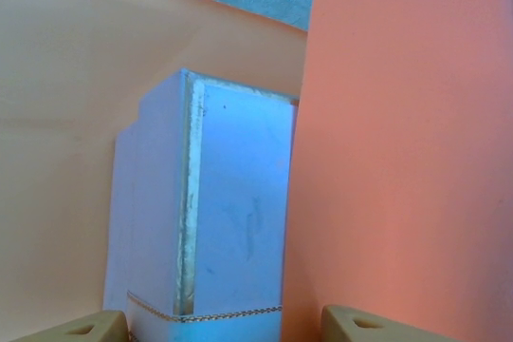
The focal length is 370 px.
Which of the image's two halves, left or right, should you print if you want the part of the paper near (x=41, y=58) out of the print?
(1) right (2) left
(1) right
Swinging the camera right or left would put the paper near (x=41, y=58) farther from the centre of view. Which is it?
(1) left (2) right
(2) right
